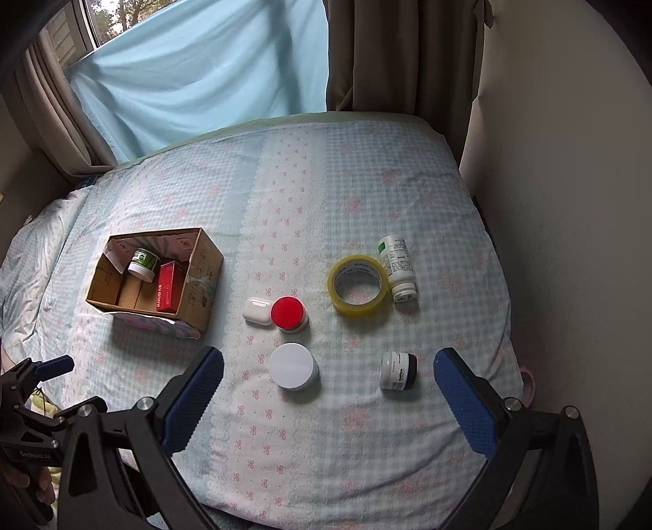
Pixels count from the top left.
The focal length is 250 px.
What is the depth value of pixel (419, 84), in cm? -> around 62.7 cm
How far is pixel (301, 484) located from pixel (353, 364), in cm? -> around 21.3 cm
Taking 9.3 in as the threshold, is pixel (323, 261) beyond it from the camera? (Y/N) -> Y
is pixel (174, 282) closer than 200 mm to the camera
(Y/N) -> N
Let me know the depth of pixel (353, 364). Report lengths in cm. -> around 35.9 cm
